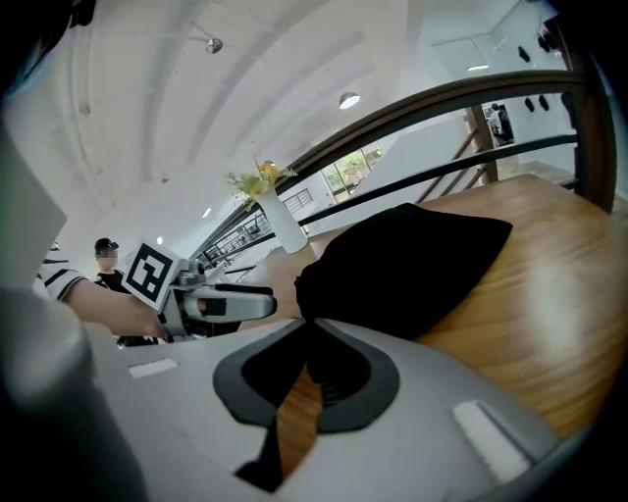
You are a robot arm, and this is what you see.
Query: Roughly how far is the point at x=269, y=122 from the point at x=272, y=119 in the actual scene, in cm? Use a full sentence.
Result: The estimated distance from the point at x=272, y=119 to the point at x=269, y=122 is 12.6 cm.
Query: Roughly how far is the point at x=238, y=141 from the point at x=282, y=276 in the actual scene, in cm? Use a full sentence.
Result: The estimated distance from the point at x=282, y=276 to the point at x=238, y=141 is 493.4 cm.
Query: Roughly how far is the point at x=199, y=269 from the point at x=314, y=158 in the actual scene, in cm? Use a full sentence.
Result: The estimated distance from the point at x=314, y=158 to the point at x=199, y=269 is 48.0 cm.
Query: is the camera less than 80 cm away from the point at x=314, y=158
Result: Yes.
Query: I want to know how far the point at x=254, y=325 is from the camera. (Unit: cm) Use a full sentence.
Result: From the lens, the point at x=254, y=325 is about 28.3 cm away.
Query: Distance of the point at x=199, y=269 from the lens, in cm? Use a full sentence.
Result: The camera sees the point at x=199, y=269 at a depth of 18.3 cm.
